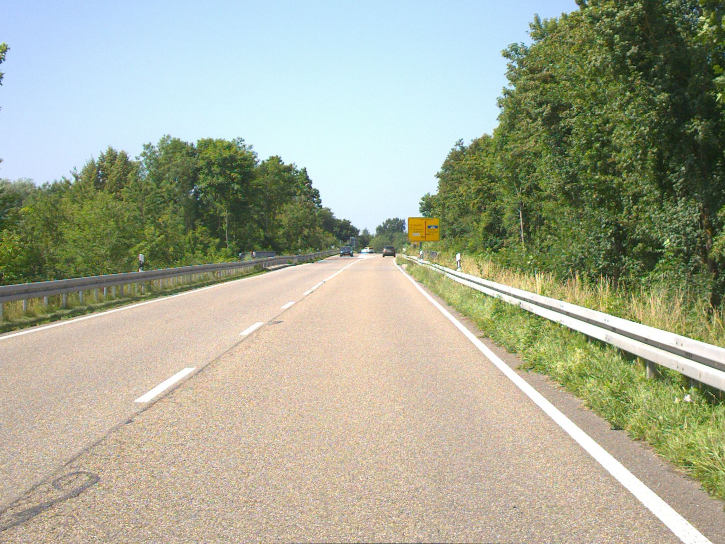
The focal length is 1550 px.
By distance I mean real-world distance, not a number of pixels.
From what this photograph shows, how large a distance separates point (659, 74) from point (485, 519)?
24.1 meters

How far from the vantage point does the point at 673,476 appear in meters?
10.4

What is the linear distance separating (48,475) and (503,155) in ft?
219

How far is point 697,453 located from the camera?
34.2 ft

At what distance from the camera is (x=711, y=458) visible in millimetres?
10075

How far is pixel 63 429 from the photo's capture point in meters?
12.9

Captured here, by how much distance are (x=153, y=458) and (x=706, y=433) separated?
3909mm

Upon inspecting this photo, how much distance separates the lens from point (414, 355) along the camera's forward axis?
2142cm

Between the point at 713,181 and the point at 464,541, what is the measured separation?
23391 mm

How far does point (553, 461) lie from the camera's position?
1103 centimetres

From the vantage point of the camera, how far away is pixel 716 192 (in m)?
30.4

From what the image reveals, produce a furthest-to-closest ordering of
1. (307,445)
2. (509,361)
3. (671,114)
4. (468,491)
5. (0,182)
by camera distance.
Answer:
(0,182)
(671,114)
(509,361)
(307,445)
(468,491)

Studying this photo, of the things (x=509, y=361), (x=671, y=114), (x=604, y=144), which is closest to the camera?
(x=509, y=361)

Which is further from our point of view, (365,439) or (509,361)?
(509,361)

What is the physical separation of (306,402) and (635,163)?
22058mm

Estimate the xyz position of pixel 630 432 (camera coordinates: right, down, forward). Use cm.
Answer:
(218, 130, 1262)

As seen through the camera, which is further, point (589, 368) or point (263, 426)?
point (589, 368)

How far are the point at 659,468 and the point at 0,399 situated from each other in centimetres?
724

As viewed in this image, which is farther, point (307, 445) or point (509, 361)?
point (509, 361)

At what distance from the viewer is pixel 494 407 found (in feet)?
48.1

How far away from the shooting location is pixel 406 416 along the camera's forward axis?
1394cm

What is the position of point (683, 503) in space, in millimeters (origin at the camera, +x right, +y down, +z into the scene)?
(1928, 1381, 9311)

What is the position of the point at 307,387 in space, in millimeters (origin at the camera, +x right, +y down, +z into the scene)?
(-584, 1230, 16652)
